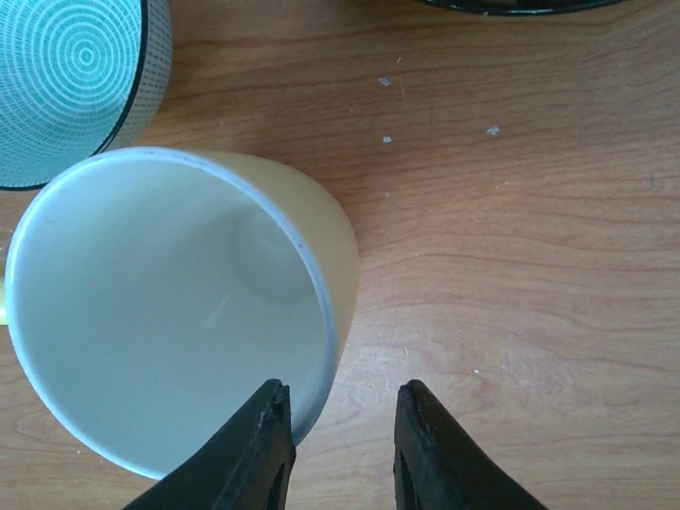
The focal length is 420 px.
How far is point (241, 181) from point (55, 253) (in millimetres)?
58

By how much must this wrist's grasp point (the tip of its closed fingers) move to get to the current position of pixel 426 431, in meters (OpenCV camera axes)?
(0.013, -0.003, -0.028)

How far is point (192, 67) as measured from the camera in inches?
7.12

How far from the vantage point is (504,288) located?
17.6 cm

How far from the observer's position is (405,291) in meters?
0.185

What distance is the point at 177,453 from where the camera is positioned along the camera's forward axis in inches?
4.10

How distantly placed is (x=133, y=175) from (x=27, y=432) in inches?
9.25

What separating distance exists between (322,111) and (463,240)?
0.265 feet

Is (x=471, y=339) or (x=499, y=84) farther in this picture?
(x=471, y=339)

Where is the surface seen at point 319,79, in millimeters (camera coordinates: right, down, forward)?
(-8, -72, 173)

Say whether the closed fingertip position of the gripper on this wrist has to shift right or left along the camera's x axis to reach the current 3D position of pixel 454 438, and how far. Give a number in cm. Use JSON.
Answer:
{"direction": "right", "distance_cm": 1.7}

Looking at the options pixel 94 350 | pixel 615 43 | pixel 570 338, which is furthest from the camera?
pixel 570 338

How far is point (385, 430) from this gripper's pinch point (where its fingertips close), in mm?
119

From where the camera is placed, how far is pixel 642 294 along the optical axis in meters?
0.167

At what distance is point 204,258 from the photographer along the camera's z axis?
15.7 cm

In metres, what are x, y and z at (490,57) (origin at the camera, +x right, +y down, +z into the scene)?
(0.058, -0.076, 0.160)

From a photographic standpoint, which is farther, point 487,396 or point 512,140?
point 487,396

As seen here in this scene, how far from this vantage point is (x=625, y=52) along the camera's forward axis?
15.2 centimetres

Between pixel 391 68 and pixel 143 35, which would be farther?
pixel 391 68

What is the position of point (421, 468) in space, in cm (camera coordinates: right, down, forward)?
(1.4, 3.7, 7.1)

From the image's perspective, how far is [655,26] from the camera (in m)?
0.148

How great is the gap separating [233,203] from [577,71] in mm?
140

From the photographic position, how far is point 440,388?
0.191 metres

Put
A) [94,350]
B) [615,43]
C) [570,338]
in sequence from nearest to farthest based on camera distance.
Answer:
[94,350] < [615,43] < [570,338]

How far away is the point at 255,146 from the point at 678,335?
19.4 centimetres

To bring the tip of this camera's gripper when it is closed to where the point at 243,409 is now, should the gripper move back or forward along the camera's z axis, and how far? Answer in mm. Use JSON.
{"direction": "back", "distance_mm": 22}
